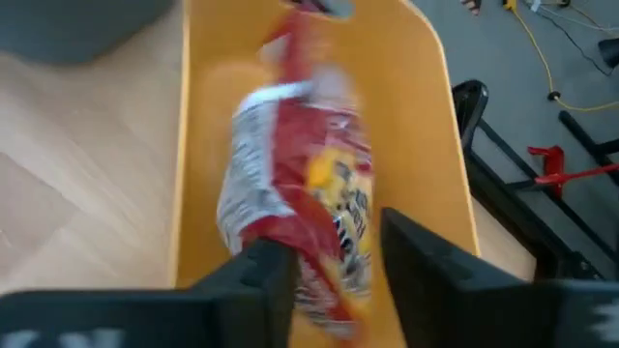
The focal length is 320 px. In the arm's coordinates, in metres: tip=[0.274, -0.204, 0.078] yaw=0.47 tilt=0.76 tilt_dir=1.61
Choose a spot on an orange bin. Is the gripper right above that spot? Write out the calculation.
Orange bin: at (426, 127)
Spot straight below the gripper: (268, 249)
Offset right in the picture ≈ 0.079 m
Offset up in the picture ≈ 0.071 m
Picture right, in the arm's axes = (cos(yaw), sin(yaw)) = (cos(0.47), sin(0.47)) = (0.892, 0.453)
Picture up, in the arm's axes = (-sin(yaw), cos(yaw)) = (-0.453, 0.892)
Move = offset right × picture right + offset up × picture up = 0.079 × (0.892, 0.453) + 0.071 × (-0.453, 0.892) = (0.038, 0.099) m
Target = tip + move = (0.274, -0.204) + (0.038, 0.099) = (0.312, -0.105) m
Distance to move = √(0.038² + 0.099²) = 0.106 m
Lined up (within 0.02 m)? 0.106 ≥ 0.02, so no
